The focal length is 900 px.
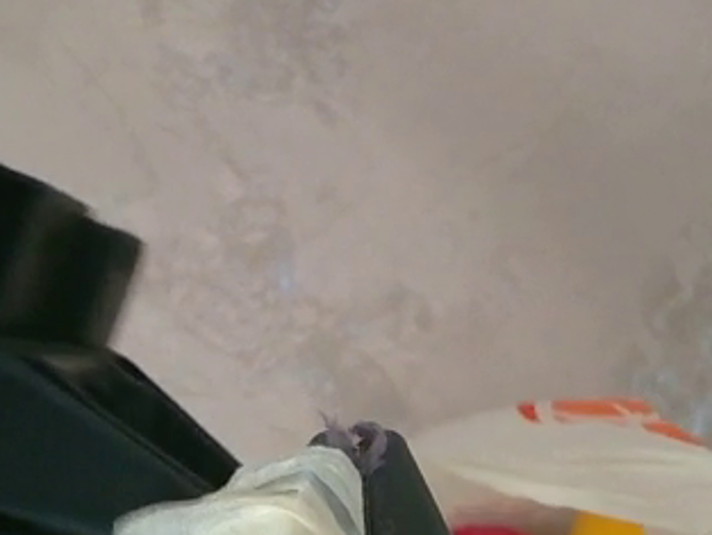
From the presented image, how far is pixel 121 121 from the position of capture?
55.9 cm

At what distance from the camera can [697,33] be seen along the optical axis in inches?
19.24

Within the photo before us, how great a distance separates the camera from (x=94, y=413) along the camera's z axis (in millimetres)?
138

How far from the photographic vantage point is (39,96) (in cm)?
58.1

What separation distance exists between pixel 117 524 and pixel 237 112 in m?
0.427

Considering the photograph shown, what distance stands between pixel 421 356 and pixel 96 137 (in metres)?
0.251

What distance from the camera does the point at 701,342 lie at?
1.449 feet

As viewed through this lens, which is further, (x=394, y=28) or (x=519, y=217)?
(x=394, y=28)

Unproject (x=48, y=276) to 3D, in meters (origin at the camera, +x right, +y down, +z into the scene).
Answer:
(-0.057, 0.001, 0.166)

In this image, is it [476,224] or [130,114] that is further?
[130,114]

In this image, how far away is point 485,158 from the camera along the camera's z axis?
0.495 meters

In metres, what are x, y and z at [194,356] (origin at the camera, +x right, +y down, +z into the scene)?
(-0.089, 0.048, 0.500)

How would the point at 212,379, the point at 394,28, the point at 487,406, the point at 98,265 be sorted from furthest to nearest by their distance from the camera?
the point at 394,28
the point at 212,379
the point at 487,406
the point at 98,265

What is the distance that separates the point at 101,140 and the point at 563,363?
1.020ft

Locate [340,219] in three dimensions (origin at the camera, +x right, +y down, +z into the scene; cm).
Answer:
(-0.9, -2.8, 50.4)

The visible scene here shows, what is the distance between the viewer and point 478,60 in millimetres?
514

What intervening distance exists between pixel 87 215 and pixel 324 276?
12.60 inches

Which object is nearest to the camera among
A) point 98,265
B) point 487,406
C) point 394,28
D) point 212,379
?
point 98,265

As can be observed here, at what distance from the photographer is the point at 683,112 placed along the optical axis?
1.567 feet

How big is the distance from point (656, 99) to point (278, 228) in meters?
0.221

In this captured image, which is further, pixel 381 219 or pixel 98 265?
pixel 381 219

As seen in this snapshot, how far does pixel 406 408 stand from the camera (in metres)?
0.465

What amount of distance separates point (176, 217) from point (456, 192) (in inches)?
6.52
